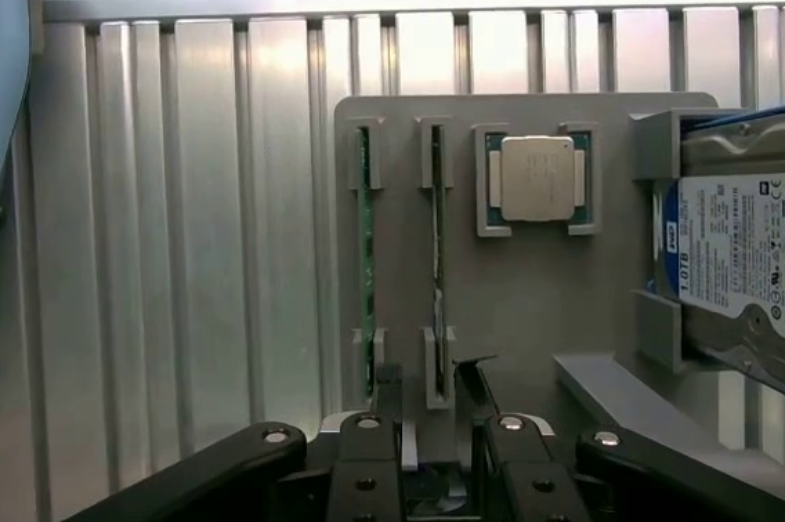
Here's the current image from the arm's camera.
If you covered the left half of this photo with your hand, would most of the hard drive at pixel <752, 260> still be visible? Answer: Yes
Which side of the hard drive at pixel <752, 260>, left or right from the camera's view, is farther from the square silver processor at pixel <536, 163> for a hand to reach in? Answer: Right
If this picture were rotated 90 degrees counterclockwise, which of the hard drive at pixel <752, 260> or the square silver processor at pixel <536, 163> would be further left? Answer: The square silver processor
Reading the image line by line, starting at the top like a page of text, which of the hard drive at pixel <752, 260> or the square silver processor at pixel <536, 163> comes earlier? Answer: The square silver processor
